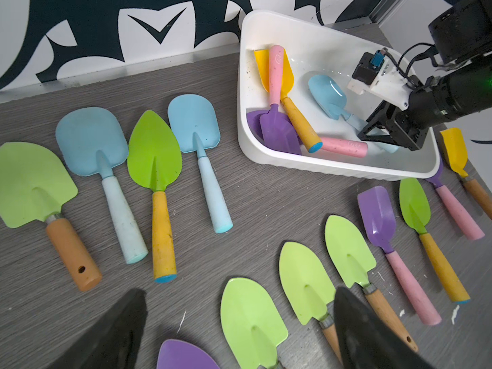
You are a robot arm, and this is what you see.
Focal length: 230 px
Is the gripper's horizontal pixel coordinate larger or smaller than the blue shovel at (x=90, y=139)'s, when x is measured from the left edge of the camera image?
larger
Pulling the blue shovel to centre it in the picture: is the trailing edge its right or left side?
left
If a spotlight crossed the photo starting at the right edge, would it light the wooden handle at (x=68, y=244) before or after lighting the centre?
after
